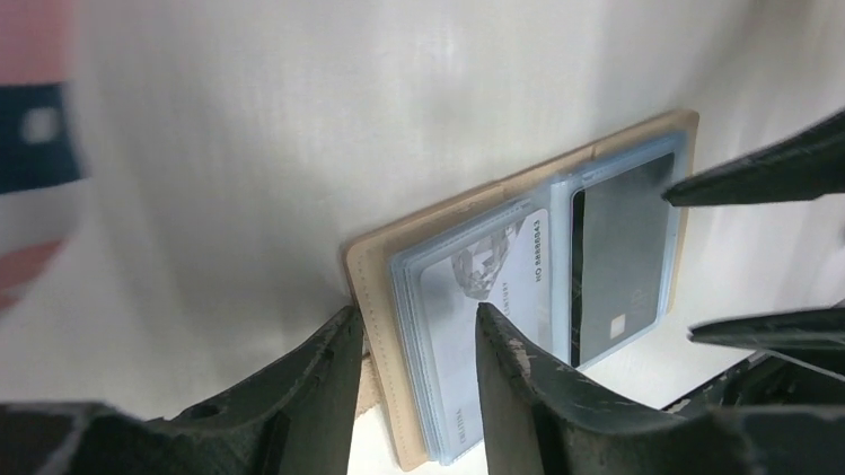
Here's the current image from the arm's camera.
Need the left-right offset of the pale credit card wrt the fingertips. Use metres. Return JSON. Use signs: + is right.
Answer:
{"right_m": 0.028}
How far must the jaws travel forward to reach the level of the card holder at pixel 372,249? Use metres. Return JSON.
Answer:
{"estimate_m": 0.011}
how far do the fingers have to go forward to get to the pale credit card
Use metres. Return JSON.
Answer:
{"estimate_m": 0.023}
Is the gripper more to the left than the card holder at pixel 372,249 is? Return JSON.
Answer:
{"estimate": false}
